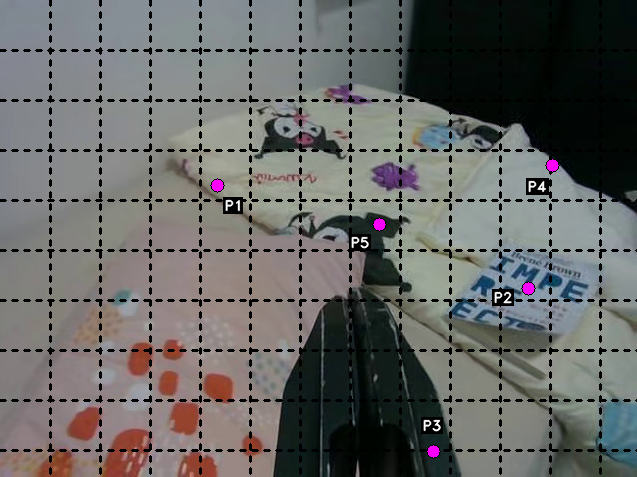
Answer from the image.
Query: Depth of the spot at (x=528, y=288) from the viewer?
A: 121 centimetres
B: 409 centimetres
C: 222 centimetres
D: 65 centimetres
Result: D: 65 centimetres
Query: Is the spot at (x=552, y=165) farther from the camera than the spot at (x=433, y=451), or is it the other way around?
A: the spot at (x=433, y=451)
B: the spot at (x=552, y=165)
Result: B: the spot at (x=552, y=165)
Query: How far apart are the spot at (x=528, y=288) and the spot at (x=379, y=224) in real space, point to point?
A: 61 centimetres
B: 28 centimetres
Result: B: 28 centimetres
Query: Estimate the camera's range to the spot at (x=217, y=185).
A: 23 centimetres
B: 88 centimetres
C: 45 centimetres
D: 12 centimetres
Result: B: 88 centimetres
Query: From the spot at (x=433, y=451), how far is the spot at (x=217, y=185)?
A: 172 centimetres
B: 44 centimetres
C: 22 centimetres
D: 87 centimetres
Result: D: 87 centimetres
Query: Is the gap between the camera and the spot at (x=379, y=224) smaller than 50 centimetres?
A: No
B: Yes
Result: A: No
